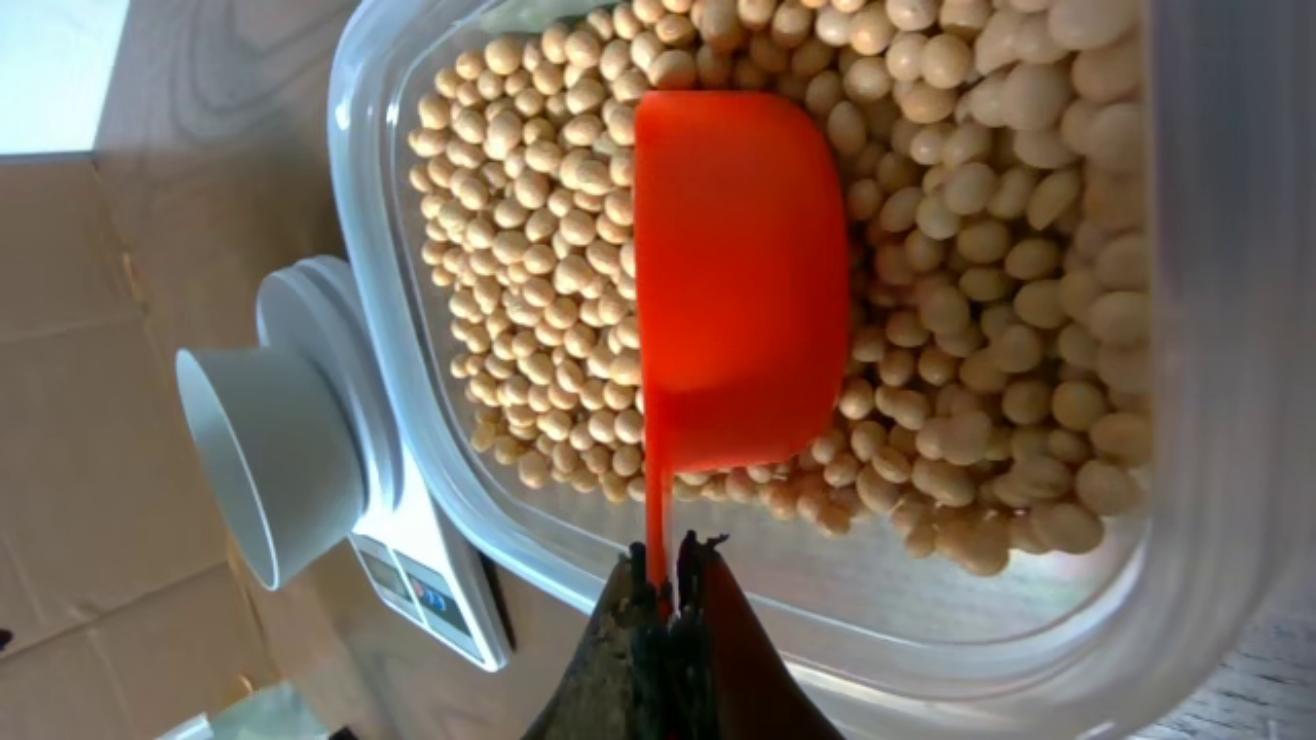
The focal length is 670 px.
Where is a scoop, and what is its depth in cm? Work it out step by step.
Location: (743, 266)
Endpoints: (642, 339), (846, 331)
Span in the image = sqrt((846 - 642)^2 + (339 - 331)^2) = 204 px
Actual span ≈ 3.0 cm
Depth = focal length * actual span / span in the image = 670 * 3.0 / 204 = 9.9 cm
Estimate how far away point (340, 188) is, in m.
0.148
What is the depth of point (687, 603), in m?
0.078
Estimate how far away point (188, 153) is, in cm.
52.6
